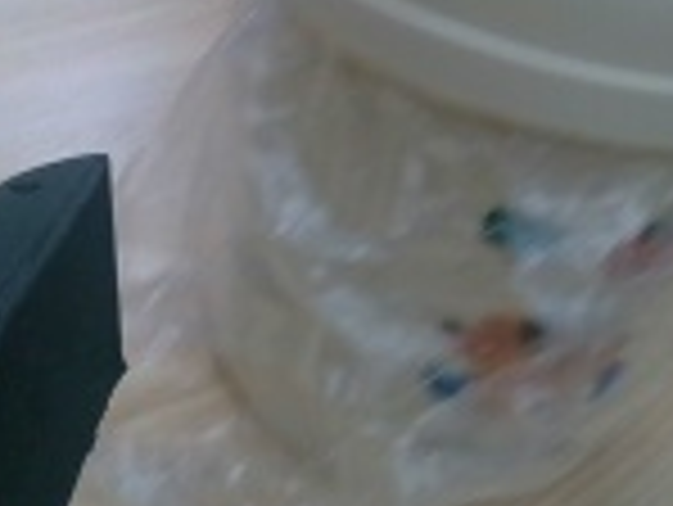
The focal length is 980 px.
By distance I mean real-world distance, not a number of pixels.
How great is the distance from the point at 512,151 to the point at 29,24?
29.4 cm

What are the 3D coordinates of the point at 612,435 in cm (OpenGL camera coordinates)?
(8.4, -5.6, -30.9)

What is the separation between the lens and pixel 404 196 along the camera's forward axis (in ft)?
0.69

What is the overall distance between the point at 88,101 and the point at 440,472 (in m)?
0.24

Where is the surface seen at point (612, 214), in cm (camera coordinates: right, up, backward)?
(5.7, 0.8, -20.3)

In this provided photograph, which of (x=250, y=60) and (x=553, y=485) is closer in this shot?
(x=250, y=60)

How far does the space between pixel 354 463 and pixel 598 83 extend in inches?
3.99

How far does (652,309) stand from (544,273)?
0.102 feet

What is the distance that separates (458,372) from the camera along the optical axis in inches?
8.80

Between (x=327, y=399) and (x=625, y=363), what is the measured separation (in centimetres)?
7.2

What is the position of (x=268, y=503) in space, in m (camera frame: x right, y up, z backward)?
(-0.016, -0.058, -0.235)

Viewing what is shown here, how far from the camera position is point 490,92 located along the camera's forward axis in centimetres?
19.1

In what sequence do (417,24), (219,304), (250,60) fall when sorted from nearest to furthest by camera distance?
(417,24) < (250,60) < (219,304)

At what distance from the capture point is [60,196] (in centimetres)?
9.4

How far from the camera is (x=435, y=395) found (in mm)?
224

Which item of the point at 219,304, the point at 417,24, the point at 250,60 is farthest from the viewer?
the point at 219,304

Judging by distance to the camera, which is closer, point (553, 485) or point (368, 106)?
point (368, 106)

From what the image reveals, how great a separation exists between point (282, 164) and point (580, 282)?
0.07 m

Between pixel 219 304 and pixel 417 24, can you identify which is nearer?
pixel 417 24

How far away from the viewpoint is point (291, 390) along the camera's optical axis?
248 millimetres

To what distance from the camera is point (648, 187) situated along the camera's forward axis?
0.20 meters

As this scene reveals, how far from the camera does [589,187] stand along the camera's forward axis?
0.659ft

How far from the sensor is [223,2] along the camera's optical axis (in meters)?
0.49
